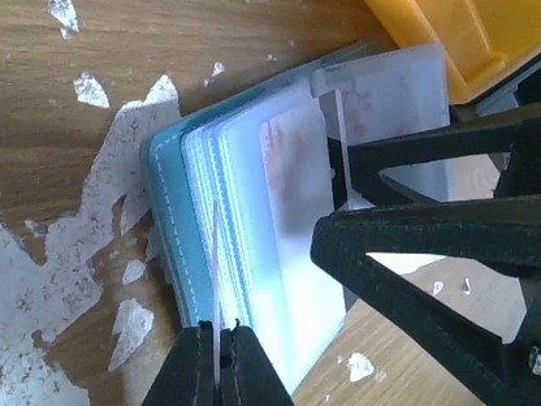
Of point x=291, y=29 and point x=59, y=336, the one sitting further away is point x=291, y=29.
The distance from the camera to point x=455, y=216 is 132mm.
Depth comparison of point x=385, y=404 and point x=111, y=327: the farther is point x=385, y=404.
The estimated distance from point x=455, y=216 to point x=152, y=371 is 90mm.
From the look of it, point x=195, y=267 is 136mm from the camera.
The camera's distance to point x=152, y=371 comes out to 141mm.
Measured in 3D, the distance from point x=195, y=267 to point x=291, y=29 is 98mm.
